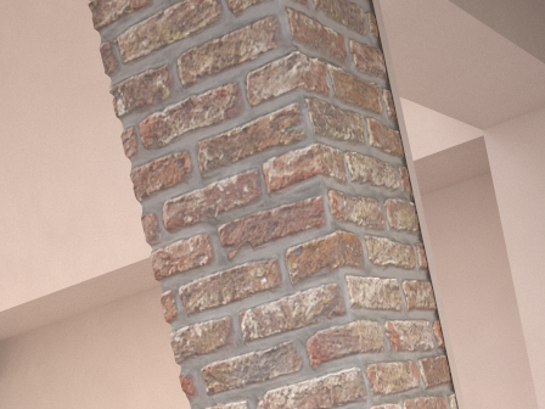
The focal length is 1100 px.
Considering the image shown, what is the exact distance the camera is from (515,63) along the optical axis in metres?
3.60

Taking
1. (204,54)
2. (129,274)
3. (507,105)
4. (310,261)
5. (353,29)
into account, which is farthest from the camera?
(129,274)

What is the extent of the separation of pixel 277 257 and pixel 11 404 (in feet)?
15.1

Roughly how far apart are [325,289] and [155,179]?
42cm

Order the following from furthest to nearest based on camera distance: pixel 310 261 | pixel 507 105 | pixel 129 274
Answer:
pixel 129 274 > pixel 507 105 > pixel 310 261

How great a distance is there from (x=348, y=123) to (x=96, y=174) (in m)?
3.15

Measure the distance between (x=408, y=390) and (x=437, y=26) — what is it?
4.08 feet

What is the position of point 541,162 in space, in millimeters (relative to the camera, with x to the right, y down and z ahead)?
(957, -143, 4178)

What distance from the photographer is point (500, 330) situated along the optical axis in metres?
4.97

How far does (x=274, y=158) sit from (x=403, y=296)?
379 millimetres

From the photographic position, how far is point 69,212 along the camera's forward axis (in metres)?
5.32

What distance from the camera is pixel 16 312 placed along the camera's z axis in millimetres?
5619

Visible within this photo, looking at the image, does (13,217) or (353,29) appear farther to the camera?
(13,217)

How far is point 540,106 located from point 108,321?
2.75m

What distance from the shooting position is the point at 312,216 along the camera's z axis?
2.08 metres

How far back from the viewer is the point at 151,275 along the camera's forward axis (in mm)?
5530

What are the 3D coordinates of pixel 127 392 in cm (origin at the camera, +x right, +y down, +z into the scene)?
(-78, 96, 596)

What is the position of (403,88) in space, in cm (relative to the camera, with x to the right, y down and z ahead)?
(39, -32, 357)

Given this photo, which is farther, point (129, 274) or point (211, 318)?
point (129, 274)

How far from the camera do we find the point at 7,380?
637 centimetres

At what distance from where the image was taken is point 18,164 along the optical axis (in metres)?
5.47

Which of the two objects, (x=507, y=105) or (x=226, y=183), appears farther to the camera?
(x=507, y=105)

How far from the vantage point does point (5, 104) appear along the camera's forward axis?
5525mm
